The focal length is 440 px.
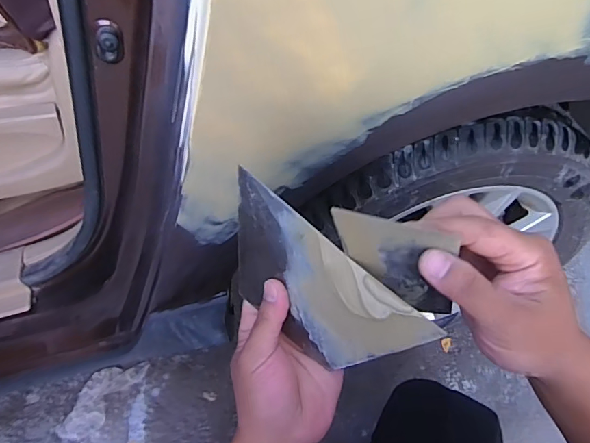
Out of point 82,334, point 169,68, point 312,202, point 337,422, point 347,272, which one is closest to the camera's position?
point 347,272

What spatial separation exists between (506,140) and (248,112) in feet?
1.15

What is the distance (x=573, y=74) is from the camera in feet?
1.47

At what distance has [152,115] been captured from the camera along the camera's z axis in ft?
1.42

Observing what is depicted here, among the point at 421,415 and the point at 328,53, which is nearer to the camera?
the point at 328,53

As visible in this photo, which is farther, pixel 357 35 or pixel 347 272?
pixel 357 35

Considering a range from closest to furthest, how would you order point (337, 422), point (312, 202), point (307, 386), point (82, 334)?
point (307, 386) < point (312, 202) < point (82, 334) < point (337, 422)

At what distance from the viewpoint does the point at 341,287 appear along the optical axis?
11.82 inches

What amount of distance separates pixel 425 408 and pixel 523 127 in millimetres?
440

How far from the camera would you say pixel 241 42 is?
1.154ft

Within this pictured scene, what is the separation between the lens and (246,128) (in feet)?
1.35

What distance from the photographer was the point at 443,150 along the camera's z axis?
21.72 inches

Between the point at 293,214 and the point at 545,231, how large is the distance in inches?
25.47

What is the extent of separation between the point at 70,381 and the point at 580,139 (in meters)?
1.17

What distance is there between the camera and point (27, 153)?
68.4cm

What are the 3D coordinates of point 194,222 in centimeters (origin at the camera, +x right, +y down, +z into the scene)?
(-11.3, 0.2, 50.2)

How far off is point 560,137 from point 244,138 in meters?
0.44

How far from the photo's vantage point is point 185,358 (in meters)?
1.03

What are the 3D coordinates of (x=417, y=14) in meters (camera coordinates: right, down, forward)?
(0.102, -0.172, 0.360)

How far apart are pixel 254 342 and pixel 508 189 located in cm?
48.1

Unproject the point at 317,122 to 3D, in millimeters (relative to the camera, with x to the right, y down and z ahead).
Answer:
(22, -94, 414)

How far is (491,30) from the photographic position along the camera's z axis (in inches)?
15.00

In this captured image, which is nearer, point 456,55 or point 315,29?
point 315,29
